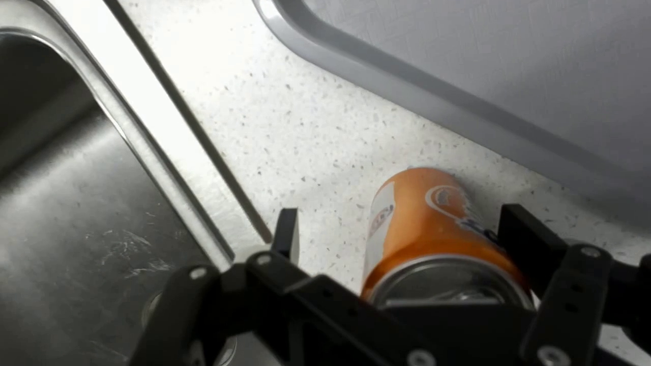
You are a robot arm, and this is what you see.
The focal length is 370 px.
Query: How far away from the viewer does the spot at pixel <190, 112> sit in m? A rough figure will do. Number only.
Result: 0.22
Query: Estimate depth: the spot at pixel <85, 139>. Measure in m. A rough figure will do. Number only.
Result: 0.37
Query: How far does the spot at pixel <420, 203> lie from the point of view of this shot in m? A rough figure will do. Number only.
Result: 0.15
